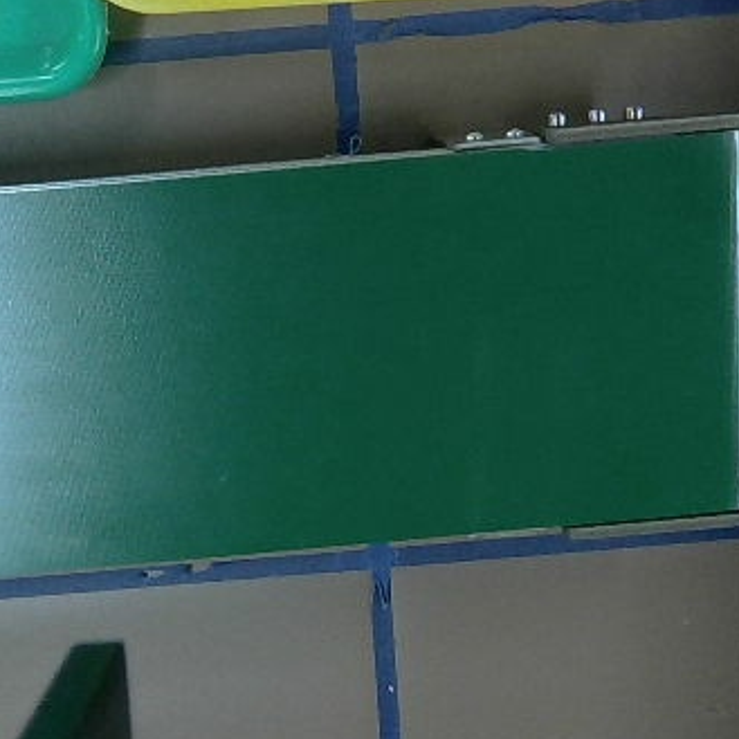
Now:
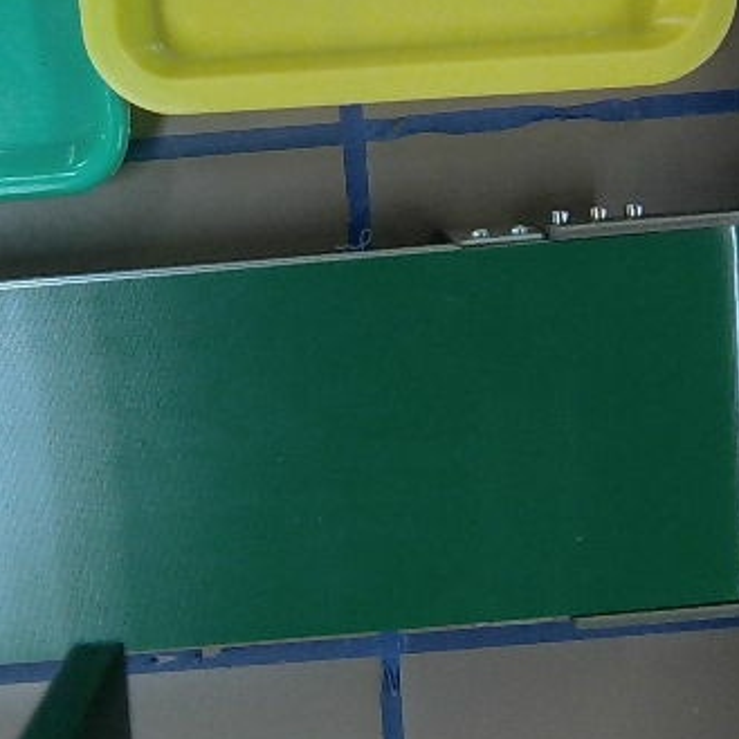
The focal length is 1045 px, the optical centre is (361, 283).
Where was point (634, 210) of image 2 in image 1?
[634, 112]
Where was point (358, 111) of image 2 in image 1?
[346, 11]
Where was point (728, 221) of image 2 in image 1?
[732, 124]
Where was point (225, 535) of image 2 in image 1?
[213, 448]
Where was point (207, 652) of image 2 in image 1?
[197, 566]
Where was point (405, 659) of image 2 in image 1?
[396, 571]
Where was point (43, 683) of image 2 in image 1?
[32, 599]
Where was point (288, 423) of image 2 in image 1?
[276, 334]
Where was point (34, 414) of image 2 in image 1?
[14, 325]
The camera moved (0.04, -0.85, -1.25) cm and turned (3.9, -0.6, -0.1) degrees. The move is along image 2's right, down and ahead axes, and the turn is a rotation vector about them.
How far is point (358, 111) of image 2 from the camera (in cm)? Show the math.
Same point in image 1: (346, 11)
Lens distortion: small
Without the rotation = (346, 11) rotated by (-3.9, 0.6, 0.1) degrees = (357, 86)
Shift in y = 86 - 111 = -25 px
Pixels from centre = 86 - 283 = -197 px
Depth = (focal length · move down - pixels from centre · move ahead) / shift = (1045 · (-0.85) - (-197) · (-1.25)) / (-25) = (-888.25 - 246.25) / (-25) = -1134.5 / (-25) = 45.4 cm
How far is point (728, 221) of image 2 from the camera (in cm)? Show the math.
Same point in image 1: (732, 124)
Lens distortion: small
Without the rotation = (732, 124) rotated by (-3.9, 0.6, 0.1) degrees = (742, 196)
Shift in y = 196 - 221 = -25 px
Pixels from centre = 196 - 283 = -87 px
Depth = (focal length · move down - pixels from centre · move ahead) / shift = (1045 · (-0.85) - (-87) · (-1.25)) / (-25) = (-888.25 - 108.75) / (-25) = -997 / (-25) = 39.9 cm
